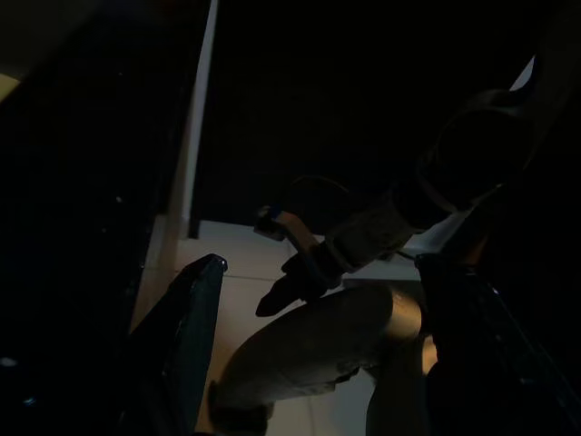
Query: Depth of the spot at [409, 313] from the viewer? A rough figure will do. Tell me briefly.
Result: Seen from the camera, the spot at [409, 313] lies at a depth of 339 millimeters.
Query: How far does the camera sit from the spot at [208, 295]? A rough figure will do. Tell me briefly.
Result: Looking through the camera, the spot at [208, 295] is about 96 millimeters away.
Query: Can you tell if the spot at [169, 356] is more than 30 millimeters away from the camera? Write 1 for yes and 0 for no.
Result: 1
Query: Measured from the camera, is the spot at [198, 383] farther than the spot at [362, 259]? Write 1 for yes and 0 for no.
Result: 0
